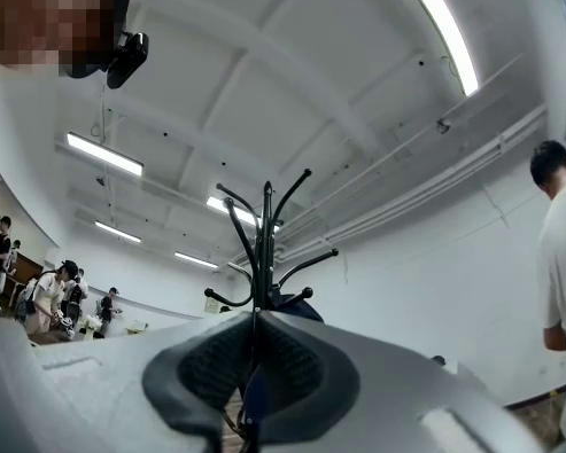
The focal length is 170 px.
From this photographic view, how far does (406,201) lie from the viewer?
220.7 centimetres

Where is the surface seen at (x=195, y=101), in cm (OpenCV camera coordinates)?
(-117.8, -178.9, 192.8)

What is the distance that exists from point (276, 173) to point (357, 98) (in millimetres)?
1746

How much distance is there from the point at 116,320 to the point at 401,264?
6.404 m

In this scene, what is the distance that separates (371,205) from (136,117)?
410.0cm

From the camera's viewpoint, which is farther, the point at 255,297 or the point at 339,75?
the point at 339,75

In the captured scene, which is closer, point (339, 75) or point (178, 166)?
point (339, 75)

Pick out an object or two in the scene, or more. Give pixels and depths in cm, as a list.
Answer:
- rack (263,249): 44.3 cm

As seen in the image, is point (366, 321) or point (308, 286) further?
point (308, 286)

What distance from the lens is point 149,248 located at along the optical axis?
4241 mm

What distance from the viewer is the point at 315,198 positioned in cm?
353.3

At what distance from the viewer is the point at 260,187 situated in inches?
127.61

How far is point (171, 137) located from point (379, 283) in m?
3.915

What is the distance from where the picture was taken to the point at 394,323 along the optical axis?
6.571 ft

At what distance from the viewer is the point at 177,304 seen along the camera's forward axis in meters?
4.344

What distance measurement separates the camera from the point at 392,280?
2.294m

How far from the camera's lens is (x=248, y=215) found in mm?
2600

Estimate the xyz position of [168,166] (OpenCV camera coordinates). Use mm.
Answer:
(-2097, -1124, 2679)
